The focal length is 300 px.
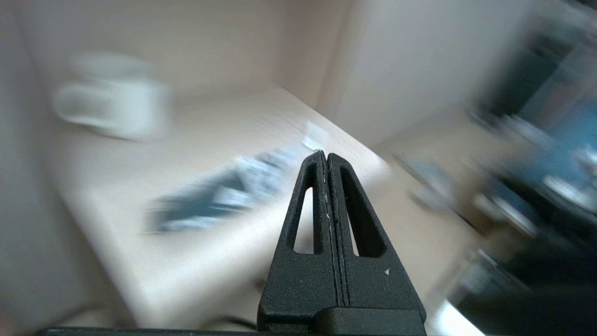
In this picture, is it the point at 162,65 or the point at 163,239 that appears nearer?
the point at 163,239

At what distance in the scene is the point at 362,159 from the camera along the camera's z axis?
1.869 feet

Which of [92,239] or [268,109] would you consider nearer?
[92,239]

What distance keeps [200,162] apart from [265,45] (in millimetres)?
331

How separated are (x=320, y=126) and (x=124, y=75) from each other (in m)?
0.355

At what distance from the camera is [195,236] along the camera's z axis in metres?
0.372

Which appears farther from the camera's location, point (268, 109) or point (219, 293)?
point (268, 109)

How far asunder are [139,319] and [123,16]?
42.3cm

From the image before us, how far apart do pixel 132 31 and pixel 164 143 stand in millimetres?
180

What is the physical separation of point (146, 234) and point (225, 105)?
32.9cm

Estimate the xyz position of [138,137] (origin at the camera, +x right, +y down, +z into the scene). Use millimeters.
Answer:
(-249, -54, 469)

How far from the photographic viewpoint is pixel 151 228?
366 mm

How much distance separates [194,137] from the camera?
0.513 metres

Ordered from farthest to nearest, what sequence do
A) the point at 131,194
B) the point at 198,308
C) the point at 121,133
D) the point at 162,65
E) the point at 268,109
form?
the point at 268,109 → the point at 162,65 → the point at 121,133 → the point at 131,194 → the point at 198,308

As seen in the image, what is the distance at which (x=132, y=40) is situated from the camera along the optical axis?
0.479 m

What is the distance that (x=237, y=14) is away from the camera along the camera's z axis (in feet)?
1.896

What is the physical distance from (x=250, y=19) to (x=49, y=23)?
326 millimetres

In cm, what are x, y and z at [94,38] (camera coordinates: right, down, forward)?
(-30.1, -19.8, 44.2)

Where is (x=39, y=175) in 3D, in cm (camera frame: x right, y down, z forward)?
(-35.1, 0.3, 40.5)

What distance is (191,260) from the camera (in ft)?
1.144

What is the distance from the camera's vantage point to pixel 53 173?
405mm

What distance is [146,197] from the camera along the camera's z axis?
1.311 feet

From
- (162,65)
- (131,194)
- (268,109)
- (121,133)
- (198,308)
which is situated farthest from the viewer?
(268,109)
